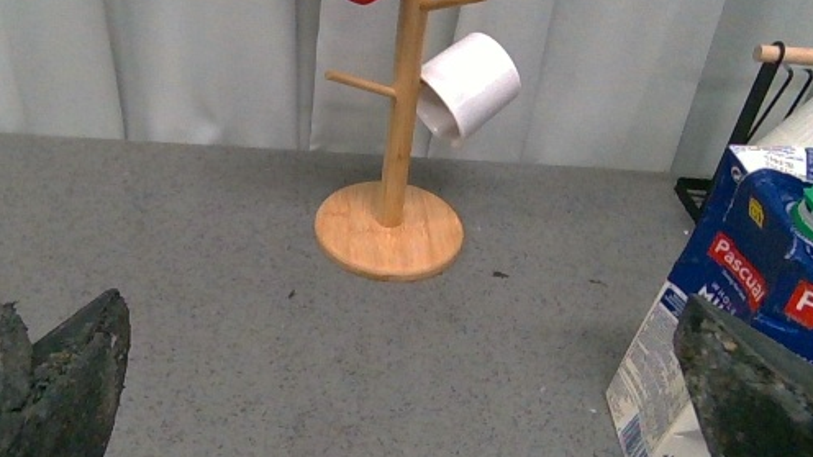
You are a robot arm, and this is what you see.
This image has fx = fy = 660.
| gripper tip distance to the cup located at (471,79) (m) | 0.421 |
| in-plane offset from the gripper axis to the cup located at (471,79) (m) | right: 0.093, down: 0.105 |
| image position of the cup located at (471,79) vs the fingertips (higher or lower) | higher |
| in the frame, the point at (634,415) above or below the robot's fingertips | below |
